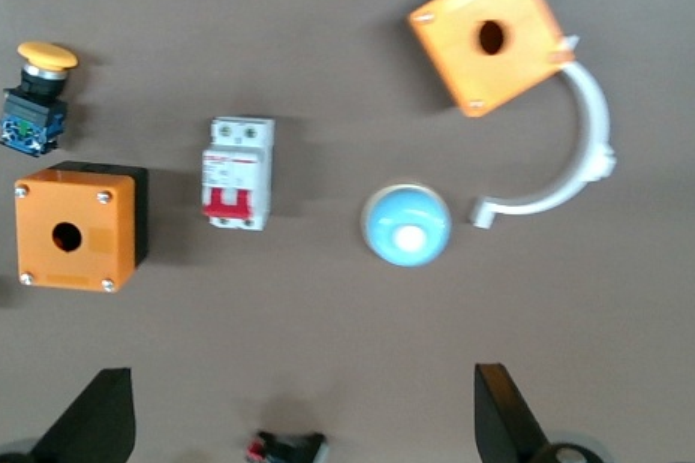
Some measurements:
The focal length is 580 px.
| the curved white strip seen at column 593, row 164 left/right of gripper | right |
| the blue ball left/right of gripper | right |
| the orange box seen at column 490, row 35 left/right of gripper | right |
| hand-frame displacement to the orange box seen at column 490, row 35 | right by 0.107 m, up by 0.118 m, forward by 0.218 m |
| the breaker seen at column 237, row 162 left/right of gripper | left |
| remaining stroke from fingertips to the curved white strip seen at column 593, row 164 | 0.262 m |
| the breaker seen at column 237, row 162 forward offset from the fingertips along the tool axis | 0.226 m |
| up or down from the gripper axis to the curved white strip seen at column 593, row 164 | up |
